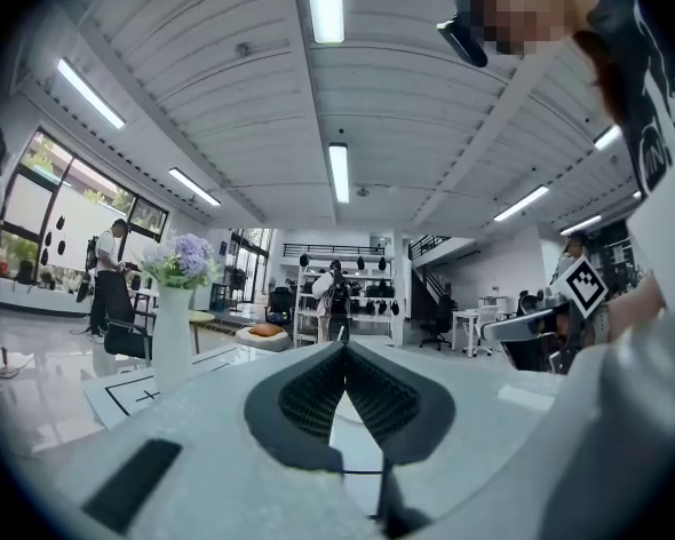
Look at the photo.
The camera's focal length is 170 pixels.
measured depth of point <311, 193>: 3.13 metres
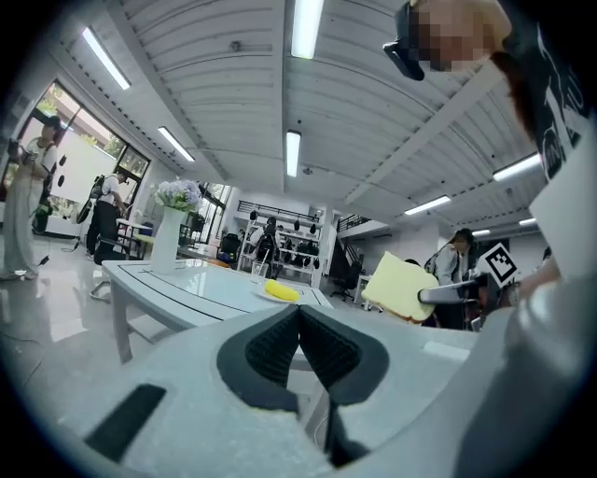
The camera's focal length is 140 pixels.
measured depth of point <382, 208>: 4.11 metres
